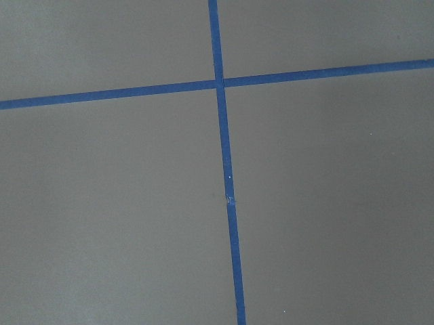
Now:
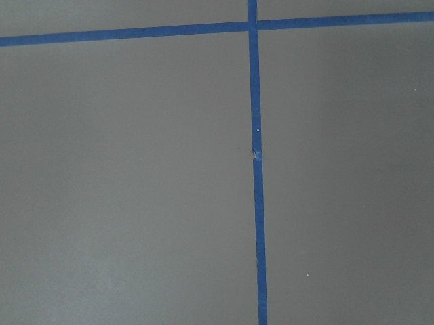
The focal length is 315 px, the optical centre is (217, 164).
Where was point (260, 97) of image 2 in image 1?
[230, 147]
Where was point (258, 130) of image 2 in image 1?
[230, 177]
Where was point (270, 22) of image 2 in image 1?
[235, 80]
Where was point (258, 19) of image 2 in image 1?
[224, 77]
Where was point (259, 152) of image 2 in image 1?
[232, 197]
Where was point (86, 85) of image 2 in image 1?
[69, 143]
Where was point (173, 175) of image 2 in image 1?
[153, 222]
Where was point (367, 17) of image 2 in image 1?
[323, 71]
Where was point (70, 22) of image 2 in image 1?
[53, 86]
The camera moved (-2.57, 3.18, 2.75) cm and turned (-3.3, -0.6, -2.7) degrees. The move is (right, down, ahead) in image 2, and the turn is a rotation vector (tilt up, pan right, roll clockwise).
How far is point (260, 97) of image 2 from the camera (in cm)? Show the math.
In image 1: (230, 147)
Lens distortion: small
With the camera's turn undone = (230, 147) rotated by (3.3, 0.6, 2.7) degrees = (235, 129)
Parallax in y = 129 - 97 = 32 px
Pixels from centre = 129 - 164 = -35 px
Depth = (focal length * move down - pixels from centre * move ahead) / parallax = (315 * 3.18 - (-35) * 2.75) / 32 = (1001.7 - (-96.25)) / 32 = 1097.95 / 32 = 34.3 cm
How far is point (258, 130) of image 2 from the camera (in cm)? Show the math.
In image 1: (230, 177)
Lens distortion: small
With the camera's turn undone = (230, 177) rotated by (3.3, 0.6, 2.7) degrees = (233, 160)
Parallax in y = 160 - 130 = 30 px
Pixels from centre = 160 - 164 = -4 px
Depth = (focal length * move down - pixels from centre * move ahead) / parallax = (315 * 3.18 - (-4) * 2.75) / 30 = (1001.7 - (-11)) / 30 = 1012.7 / 30 = 33.8 cm
